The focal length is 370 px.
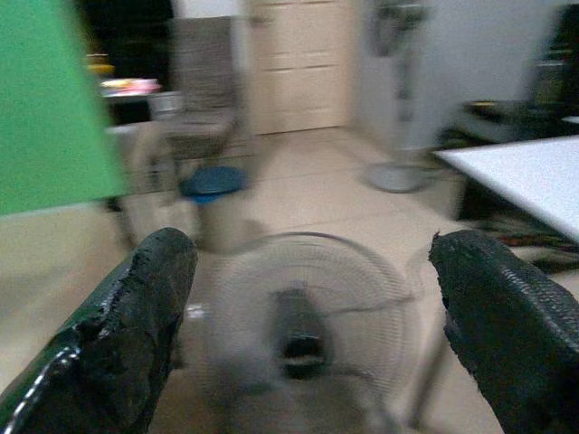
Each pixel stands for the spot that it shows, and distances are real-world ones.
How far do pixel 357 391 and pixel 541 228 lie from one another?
67.4 cm

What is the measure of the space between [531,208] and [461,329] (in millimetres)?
410

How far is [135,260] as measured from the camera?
0.076 metres

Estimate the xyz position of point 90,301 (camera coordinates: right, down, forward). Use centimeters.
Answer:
(-3.5, 1.6, 6.5)

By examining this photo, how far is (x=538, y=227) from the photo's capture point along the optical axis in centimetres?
40.8

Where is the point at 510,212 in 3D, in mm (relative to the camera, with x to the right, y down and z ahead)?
(270, -1, 446)

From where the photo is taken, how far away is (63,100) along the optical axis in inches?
18.20

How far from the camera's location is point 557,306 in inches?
2.52

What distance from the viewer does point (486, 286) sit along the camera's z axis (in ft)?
0.252

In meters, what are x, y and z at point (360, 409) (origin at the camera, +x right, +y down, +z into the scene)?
(0.172, 0.472, 0.883)

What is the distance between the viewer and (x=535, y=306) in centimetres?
6.5

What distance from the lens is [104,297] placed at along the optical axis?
0.065 m

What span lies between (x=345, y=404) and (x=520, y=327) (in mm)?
941

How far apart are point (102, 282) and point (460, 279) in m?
0.078

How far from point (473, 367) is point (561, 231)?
0.382 meters

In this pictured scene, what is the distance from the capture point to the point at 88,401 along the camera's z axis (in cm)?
5.9

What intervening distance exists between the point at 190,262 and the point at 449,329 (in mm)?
70

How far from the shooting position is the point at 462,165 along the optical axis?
1.772 feet
